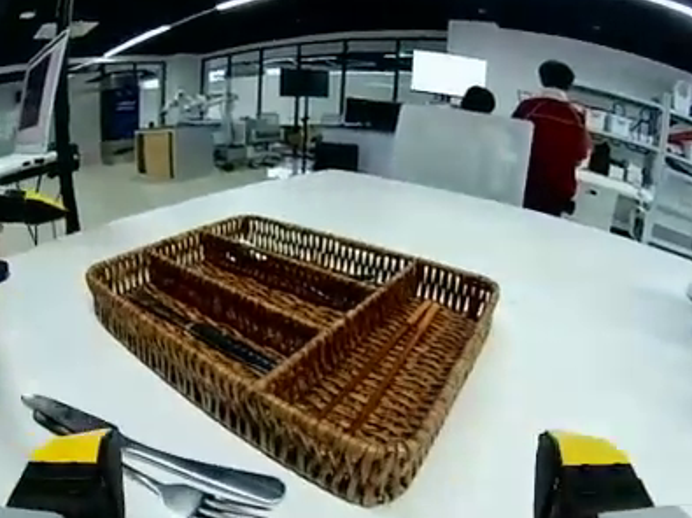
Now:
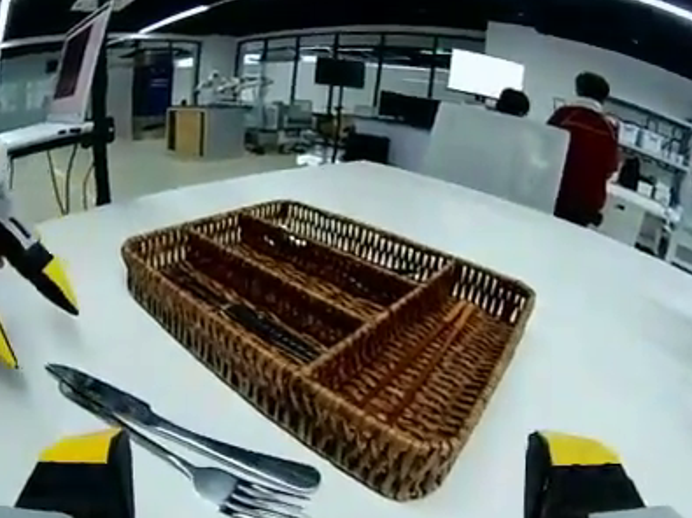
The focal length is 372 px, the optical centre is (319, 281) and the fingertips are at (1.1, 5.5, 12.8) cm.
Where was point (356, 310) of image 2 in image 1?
[315, 319]
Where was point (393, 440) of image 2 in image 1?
[347, 445]
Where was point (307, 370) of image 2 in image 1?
[262, 382]
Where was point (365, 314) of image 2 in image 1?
[325, 322]
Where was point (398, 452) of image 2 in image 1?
[356, 457]
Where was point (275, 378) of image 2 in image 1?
[233, 393]
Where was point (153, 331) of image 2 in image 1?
[120, 355]
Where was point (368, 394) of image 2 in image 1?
[331, 402]
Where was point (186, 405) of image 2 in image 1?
[153, 425]
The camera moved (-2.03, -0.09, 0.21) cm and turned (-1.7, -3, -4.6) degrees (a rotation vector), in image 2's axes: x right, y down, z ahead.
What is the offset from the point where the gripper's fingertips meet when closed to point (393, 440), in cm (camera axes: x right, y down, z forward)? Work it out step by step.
In image 1: (347, 445)
Lens distortion: too large to triangulate
Estimated depth ~ 16.9 cm
Right of the camera ~ 3.6 cm
Down from the camera ~ 7.8 cm
Offset = (right, down, depth) - fingertips = (3.6, 7.8, 16.9) - (1.1, 5.5, 12.8) = (2.5, 2.3, 4.1) cm
Between the fingers? no
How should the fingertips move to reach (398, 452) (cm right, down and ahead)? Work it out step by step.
In image 1: (356, 457)
Lens distortion: too large to triangulate
Estimated depth ~ 16.9 cm
Right of the camera ~ 3.9 cm
Down from the camera ~ 8.6 cm
Offset = (right, down, depth) - fingertips = (3.9, 8.6, 16.9) - (1.1, 5.5, 12.8) = (2.8, 3.1, 4.1) cm
Between the fingers? no
